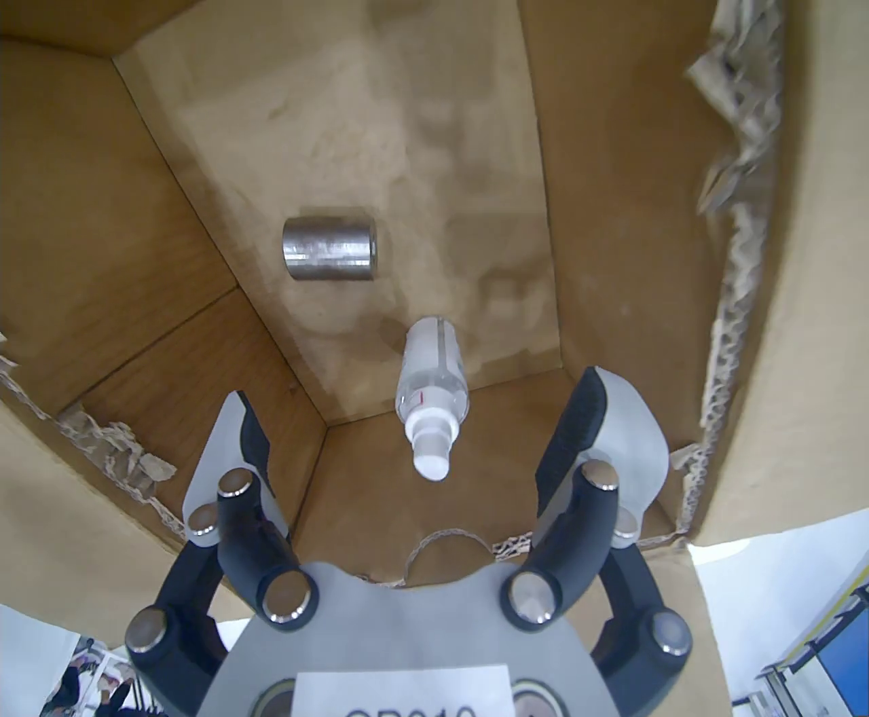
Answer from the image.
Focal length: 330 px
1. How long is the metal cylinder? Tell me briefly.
Along its longest axis, the metal cylinder measures 56 millimetres.
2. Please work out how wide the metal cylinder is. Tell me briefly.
Measured across, the metal cylinder comes to 39 millimetres.
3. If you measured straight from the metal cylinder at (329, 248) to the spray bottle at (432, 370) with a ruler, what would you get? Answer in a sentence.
The vector from the metal cylinder to the spray bottle has a length of 95 millimetres.
